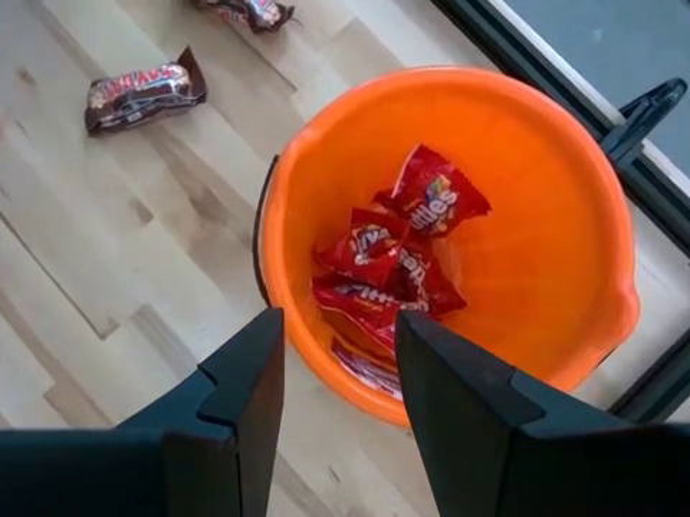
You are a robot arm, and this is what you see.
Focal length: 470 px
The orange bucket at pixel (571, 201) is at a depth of 240 millimetres.
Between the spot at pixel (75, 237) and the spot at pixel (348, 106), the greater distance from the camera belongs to the spot at pixel (75, 237).
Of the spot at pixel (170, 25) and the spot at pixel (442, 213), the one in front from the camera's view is the spot at pixel (442, 213).
